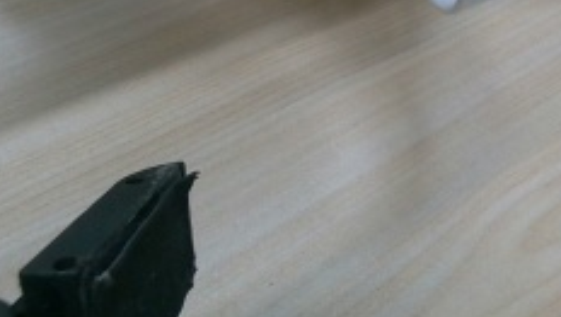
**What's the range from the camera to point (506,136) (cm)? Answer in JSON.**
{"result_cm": 16.1}

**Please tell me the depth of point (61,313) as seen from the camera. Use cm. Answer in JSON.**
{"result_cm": 6.7}

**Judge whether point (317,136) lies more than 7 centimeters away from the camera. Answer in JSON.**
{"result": true}

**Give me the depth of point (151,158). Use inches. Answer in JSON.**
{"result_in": 5.8}

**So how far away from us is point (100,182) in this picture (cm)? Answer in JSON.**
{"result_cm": 14.2}

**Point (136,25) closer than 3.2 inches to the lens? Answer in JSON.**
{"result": false}

